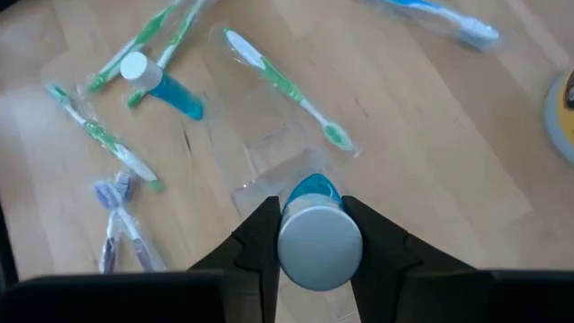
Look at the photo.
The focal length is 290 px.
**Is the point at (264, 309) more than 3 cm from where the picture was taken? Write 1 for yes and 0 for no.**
1

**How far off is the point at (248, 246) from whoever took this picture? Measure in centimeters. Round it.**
7

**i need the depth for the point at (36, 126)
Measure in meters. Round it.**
0.34

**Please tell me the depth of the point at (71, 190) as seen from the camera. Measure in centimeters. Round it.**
31

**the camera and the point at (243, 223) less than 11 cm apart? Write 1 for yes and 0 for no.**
1

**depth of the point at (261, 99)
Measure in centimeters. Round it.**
29

